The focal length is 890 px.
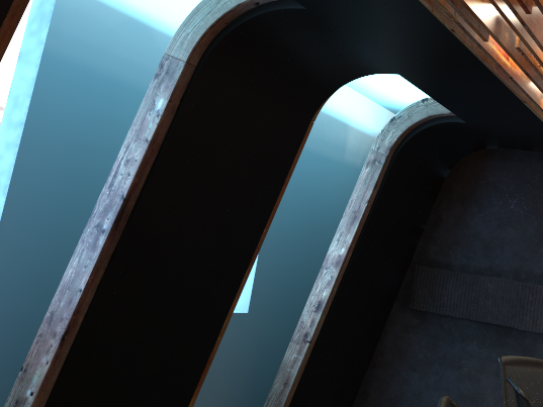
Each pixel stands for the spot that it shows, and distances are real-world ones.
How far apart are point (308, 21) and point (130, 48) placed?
1830mm

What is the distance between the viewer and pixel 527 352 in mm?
8918

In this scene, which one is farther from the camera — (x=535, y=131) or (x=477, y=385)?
(x=477, y=385)

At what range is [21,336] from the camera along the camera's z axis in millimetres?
6116

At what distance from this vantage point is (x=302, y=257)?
9502 millimetres

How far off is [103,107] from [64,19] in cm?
75

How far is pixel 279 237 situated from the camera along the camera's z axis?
8.99 m

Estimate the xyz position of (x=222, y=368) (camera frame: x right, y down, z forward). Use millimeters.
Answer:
(-419, 1435, 8391)

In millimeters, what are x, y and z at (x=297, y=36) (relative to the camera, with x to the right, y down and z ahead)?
(160, -1043, 5529)

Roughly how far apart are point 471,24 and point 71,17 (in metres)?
2.95

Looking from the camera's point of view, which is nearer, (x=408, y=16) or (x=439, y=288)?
(x=408, y=16)

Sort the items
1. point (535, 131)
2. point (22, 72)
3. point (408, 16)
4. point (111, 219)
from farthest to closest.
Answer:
point (535, 131) > point (22, 72) > point (111, 219) > point (408, 16)

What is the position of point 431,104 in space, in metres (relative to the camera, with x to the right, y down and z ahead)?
(1.44, -0.88, 7.92)

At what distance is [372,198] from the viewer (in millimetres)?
8159

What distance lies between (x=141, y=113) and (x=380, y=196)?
3.47 metres

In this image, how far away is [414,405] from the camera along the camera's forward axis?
30.9 ft

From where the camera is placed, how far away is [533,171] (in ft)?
29.7

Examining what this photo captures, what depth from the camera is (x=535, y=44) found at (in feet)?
15.0

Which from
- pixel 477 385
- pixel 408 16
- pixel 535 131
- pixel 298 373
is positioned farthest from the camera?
pixel 477 385

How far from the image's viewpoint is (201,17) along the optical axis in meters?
5.17

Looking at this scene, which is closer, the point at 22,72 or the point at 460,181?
the point at 22,72

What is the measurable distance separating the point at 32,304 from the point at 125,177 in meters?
1.38

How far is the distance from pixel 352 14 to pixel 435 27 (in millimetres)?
477
